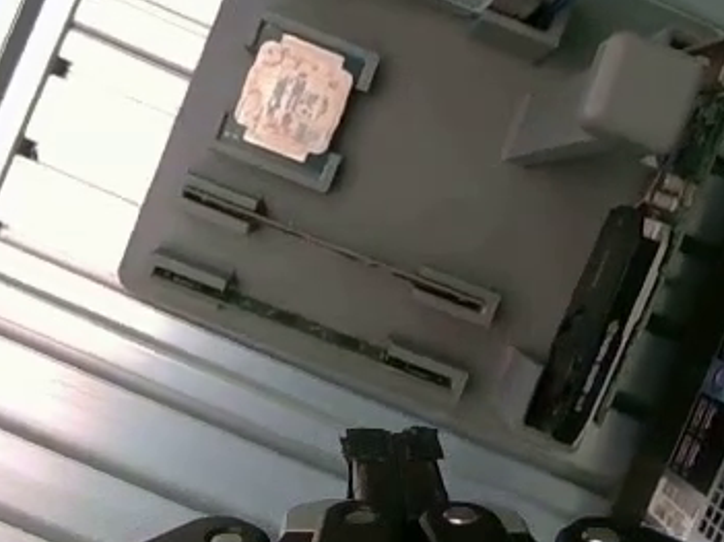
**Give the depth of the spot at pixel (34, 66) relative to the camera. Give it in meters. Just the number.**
0.359

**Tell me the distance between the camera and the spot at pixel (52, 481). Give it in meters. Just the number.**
0.377

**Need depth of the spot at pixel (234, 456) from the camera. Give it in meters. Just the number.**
0.378

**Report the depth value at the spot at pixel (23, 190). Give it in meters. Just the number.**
0.365

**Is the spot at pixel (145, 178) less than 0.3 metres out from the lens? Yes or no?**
no

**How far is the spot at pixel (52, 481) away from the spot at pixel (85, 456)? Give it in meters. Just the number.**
0.019

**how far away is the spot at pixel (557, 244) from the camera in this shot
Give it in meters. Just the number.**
0.364

